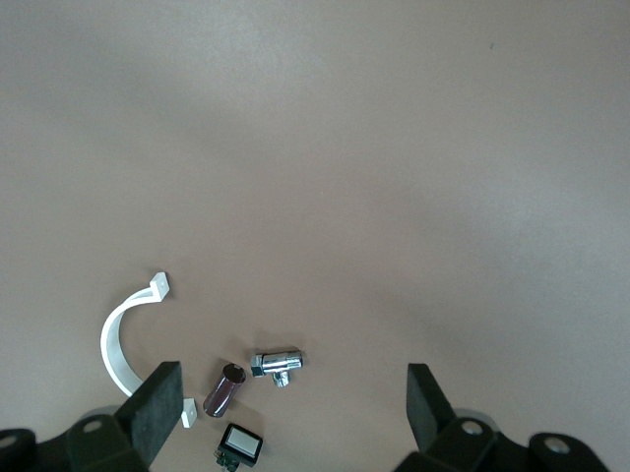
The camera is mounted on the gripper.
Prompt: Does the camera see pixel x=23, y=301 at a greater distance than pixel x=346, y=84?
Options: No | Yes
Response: Yes

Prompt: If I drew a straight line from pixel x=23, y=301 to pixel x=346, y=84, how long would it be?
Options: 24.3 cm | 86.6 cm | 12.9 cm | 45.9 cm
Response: 45.9 cm

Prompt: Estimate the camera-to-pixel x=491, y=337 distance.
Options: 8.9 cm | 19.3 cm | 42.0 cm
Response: 42.0 cm

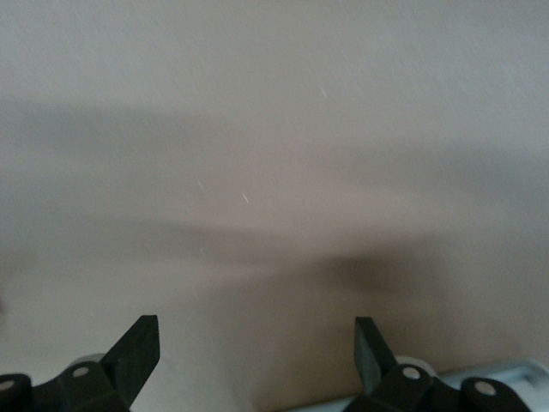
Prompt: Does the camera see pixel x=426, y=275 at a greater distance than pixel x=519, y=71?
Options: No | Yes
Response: Yes

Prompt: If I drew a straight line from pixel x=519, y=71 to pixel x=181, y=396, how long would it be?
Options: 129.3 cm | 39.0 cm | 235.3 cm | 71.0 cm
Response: 39.0 cm

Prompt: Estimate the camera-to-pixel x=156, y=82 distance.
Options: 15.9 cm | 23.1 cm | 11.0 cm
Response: 23.1 cm

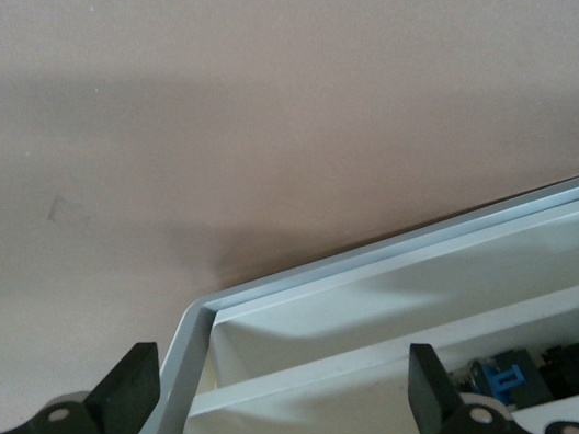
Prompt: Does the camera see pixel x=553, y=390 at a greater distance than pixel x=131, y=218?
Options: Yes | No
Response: No

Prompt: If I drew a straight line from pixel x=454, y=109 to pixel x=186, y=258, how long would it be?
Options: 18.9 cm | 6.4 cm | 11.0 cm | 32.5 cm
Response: 18.9 cm

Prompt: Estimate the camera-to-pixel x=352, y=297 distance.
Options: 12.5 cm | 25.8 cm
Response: 25.8 cm

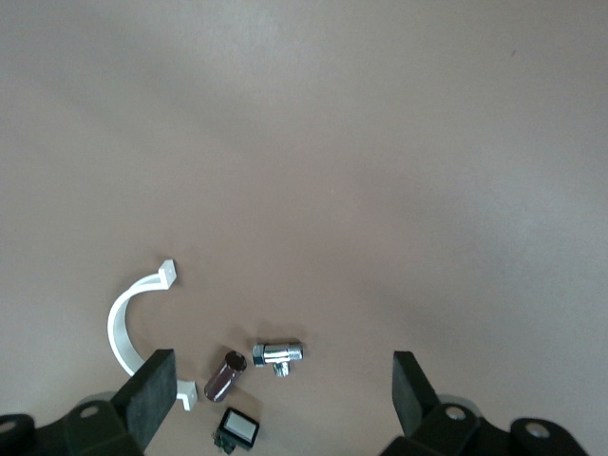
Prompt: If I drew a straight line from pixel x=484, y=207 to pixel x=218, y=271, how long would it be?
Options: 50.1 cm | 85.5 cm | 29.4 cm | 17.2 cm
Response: 29.4 cm

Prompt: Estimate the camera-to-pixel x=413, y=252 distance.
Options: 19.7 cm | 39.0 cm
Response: 39.0 cm

